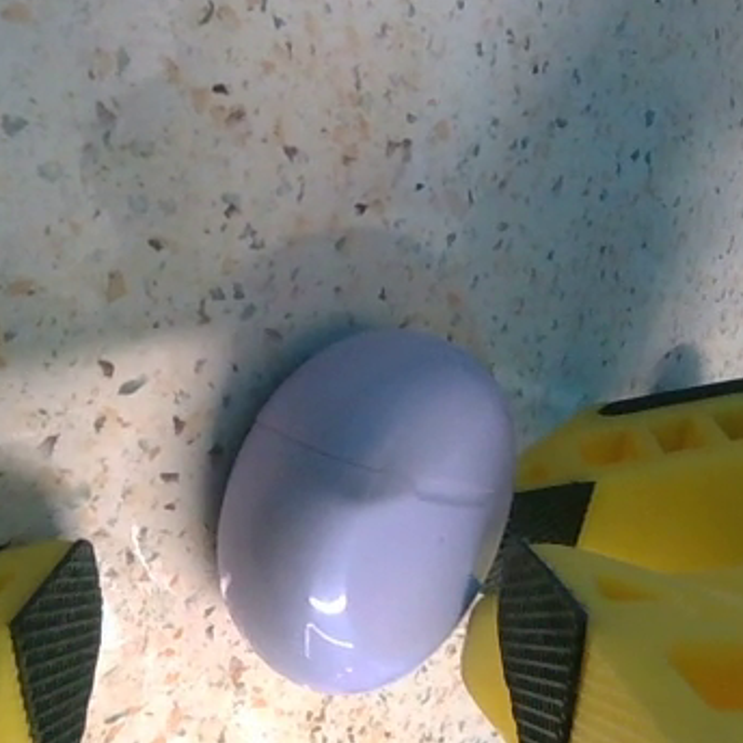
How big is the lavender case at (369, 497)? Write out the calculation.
Physical span ≈ 4.8 cm
Edge pixels: (275, 671), (454, 343)
Apparent span = sqrt((454 - 275)^2 + (671 - 343)^2) = 374 px
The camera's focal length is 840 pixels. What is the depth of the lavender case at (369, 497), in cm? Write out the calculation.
Depth = focal length * physical span / apparent span = 840 * 4.8 / 374 = 10.8 cm
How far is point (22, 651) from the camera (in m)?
0.072
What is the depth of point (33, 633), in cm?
7.4
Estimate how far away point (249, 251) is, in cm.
10.5
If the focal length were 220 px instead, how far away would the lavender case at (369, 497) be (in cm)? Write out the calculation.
Depth = focal length * physical span / apparent span = 220 * 4.8 / 374 = 2.8 cm
